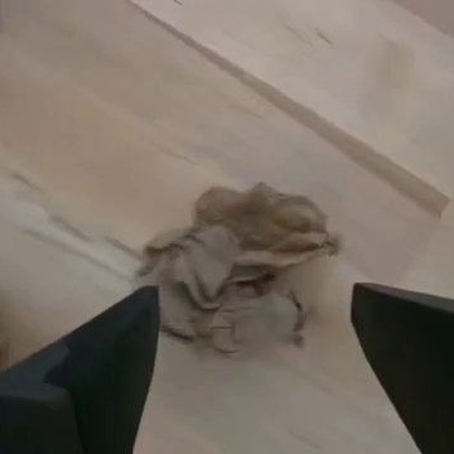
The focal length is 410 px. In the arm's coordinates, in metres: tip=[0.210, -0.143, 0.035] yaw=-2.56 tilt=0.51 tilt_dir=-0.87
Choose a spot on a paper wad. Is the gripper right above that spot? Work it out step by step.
Paper wad: pixel (233, 262)
Where the gripper would land: (253, 296)
Offset right in the image ≈ -0.007 m
Offset up in the image ≈ 0.012 m
Image right, in the arm's axes = (cos(yaw), sin(yaw)) = (cos(-2.56), sin(-2.56)) = (-0.836, -0.549)
Image up, in the arm's axes = (-sin(yaw), cos(yaw)) = (0.549, -0.836)
Move = offset right * image right + offset up * image up = -0.007 * (-0.836, -0.549) + 0.012 * (0.549, -0.836) = (0.012, -0.006) m
Target = tip + move = (0.210, -0.143) + (0.012, -0.006) = (0.222, -0.149) m
Length of the move = sqrt(0.012^2 + (-0.006)^2) = 0.013 m
Lined up (within 0.02 m)? 0.013 < 0.02, so yes
